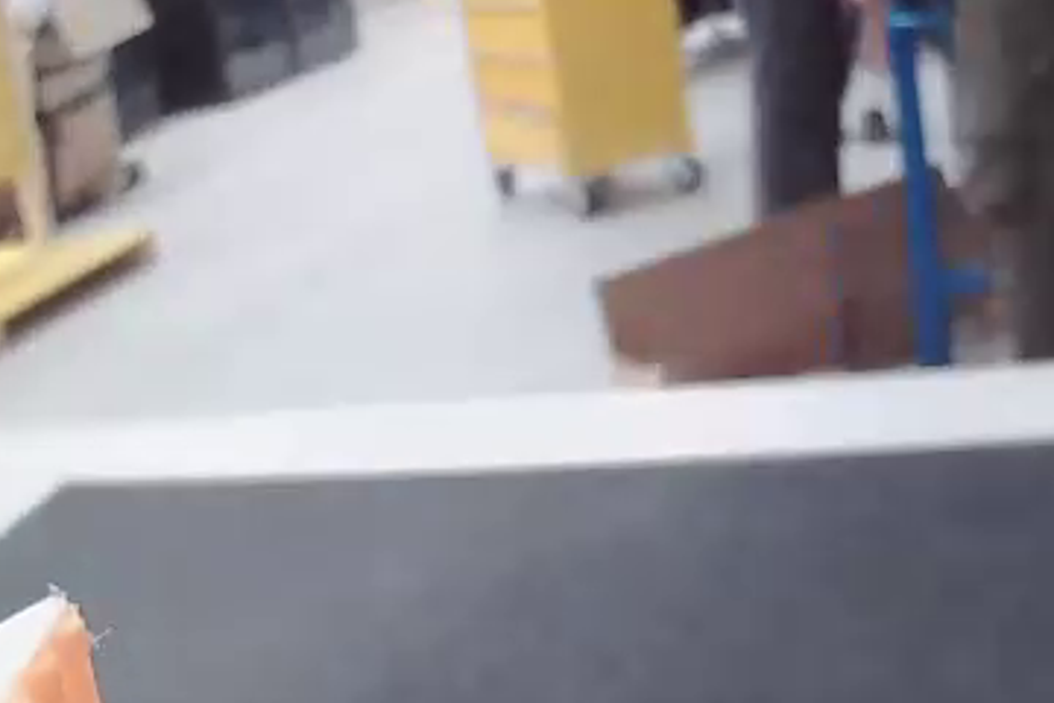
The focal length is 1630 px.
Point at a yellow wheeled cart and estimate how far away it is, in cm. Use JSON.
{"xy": [575, 27], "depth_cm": 480.1}
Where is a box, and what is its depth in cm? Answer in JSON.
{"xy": [803, 291], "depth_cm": 315.5}
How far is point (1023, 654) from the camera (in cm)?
74.5
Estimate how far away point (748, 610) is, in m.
0.835
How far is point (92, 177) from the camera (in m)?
6.060
